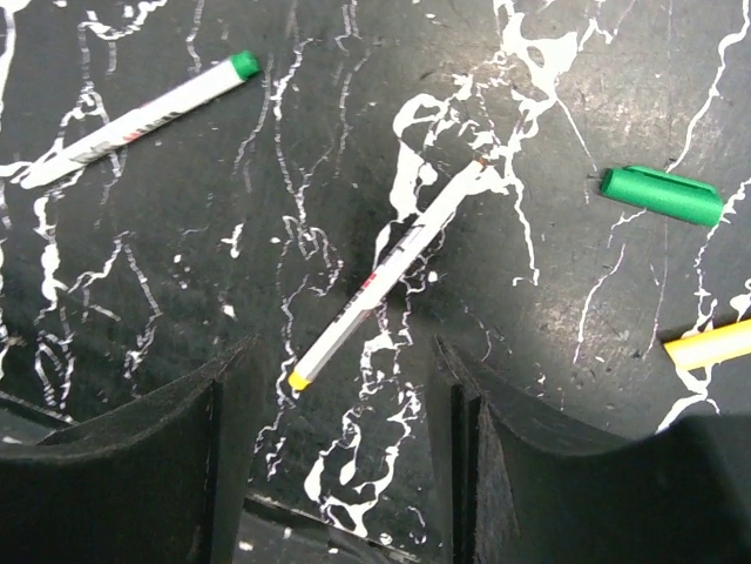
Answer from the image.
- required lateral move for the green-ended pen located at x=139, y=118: left
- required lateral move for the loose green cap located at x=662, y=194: right
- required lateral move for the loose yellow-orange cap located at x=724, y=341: right
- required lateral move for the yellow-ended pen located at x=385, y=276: right
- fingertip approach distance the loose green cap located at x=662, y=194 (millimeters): 61
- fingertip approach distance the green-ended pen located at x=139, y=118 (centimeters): 11
